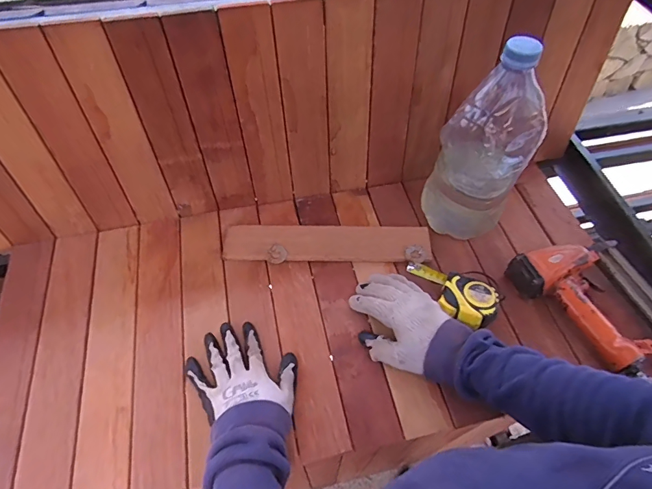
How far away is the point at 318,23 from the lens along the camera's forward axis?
54.1 centimetres

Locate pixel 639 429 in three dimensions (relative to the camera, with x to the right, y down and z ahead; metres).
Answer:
(0.288, 0.170, 0.380)

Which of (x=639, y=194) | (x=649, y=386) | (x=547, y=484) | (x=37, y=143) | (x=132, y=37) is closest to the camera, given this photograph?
(x=547, y=484)

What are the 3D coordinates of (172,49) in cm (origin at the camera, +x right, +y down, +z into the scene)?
(-19.6, -24.8, 52.9)

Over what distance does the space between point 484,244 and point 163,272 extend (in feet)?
1.705

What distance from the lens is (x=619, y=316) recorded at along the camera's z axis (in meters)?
0.588

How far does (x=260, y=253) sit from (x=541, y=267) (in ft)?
1.385

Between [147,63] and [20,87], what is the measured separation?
0.161m

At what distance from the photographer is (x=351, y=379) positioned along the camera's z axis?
1.841 feet

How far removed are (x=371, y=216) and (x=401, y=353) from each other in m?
0.255

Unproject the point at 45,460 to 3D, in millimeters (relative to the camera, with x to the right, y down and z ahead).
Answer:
(-342, 264, 507)

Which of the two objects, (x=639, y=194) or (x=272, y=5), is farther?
(x=639, y=194)

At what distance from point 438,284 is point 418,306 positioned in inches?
3.19

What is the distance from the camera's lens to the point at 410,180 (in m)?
0.756

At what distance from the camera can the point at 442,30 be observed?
22.80 inches

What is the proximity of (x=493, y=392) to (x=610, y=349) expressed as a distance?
201mm

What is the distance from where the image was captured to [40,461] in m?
0.506

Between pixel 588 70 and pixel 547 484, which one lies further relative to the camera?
pixel 588 70

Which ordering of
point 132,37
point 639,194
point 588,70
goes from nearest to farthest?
point 132,37, point 588,70, point 639,194

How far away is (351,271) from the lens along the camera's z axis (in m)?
0.659

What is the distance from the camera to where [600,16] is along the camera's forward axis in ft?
1.944

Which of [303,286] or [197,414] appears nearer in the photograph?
[197,414]

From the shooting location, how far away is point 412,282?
2.033 feet
